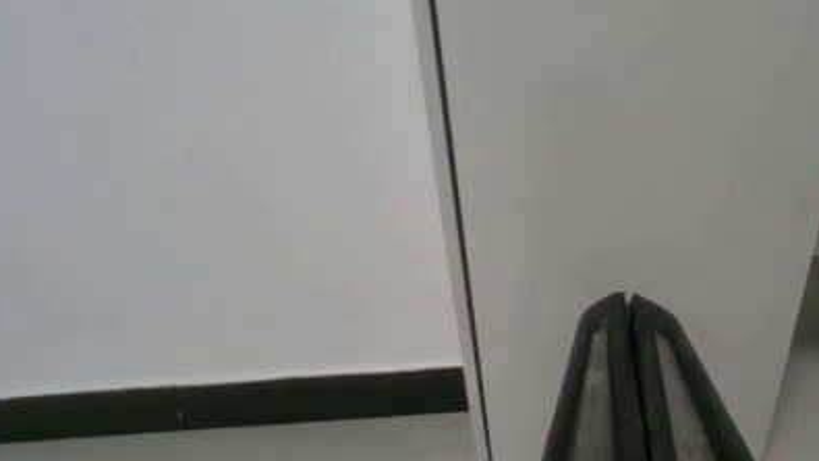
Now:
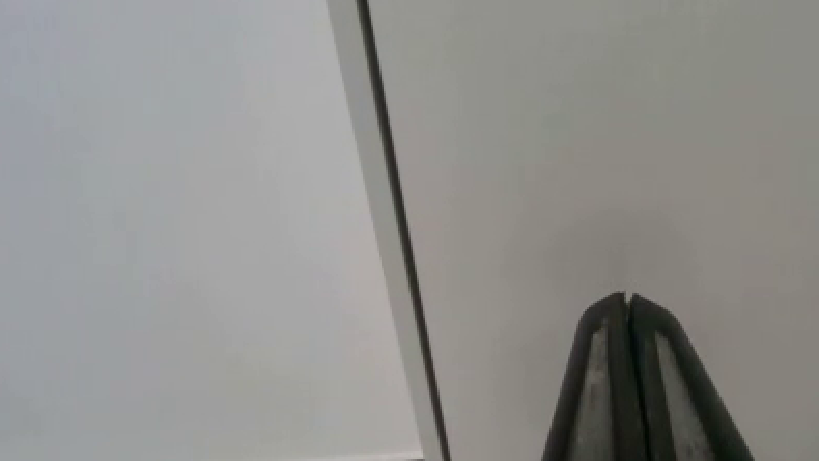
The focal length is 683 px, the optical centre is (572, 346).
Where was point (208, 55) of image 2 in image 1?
[282, 5]
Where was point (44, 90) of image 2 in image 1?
[152, 33]
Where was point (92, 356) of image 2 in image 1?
[169, 265]
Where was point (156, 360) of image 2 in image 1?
[222, 269]
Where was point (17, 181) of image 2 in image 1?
[123, 110]
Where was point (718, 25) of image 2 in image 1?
out of view
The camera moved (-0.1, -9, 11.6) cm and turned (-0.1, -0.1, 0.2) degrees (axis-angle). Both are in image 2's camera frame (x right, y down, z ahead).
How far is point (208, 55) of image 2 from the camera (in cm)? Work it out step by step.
In image 1: (282, 5)
Lens distortion: small
Corrected for the turn = (282, 5) rotated by (0.1, 0.1, -0.2) degrees = (282, 5)
Shift in x = 282 - 208 = 74 px
Pixels from centre = 282 - 572 = -290 px
Depth = (focal length × move right - pixels from centre × move ahead) / shift = (683 × (-0.1) - (-290) × 11.6) / 74 = (-68.3 - (-3364)) / 74 = 3295.7 / 74 = 44.5 cm
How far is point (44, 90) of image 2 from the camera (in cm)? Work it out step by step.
In image 1: (152, 33)
Lens distortion: small
Corrected for the turn = (152, 33) rotated by (0.1, 0.1, -0.2) degrees = (152, 33)
Shift in x = 152 - 44 = 108 px
Pixels from centre = 152 - 572 = -420 px
Depth = (focal length × move right - pixels from centre × move ahead) / shift = (683 × (-0.1) - (-420) × 11.6) / 108 = (-68.3 - (-4872)) / 108 = 4803.7 / 108 = 44.5 cm
